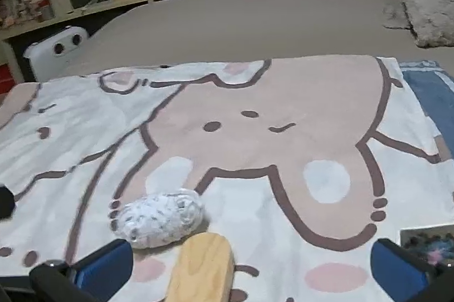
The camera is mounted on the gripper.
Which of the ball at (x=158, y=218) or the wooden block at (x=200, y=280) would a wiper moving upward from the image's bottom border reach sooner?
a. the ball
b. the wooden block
b

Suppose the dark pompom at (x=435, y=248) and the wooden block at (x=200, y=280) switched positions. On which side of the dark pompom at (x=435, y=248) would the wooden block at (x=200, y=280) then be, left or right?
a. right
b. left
a

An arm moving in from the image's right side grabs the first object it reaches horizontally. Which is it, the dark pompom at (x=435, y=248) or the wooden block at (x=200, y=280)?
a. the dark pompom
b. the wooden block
a

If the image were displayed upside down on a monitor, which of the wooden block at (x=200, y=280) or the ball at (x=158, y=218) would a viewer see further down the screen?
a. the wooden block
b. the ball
b

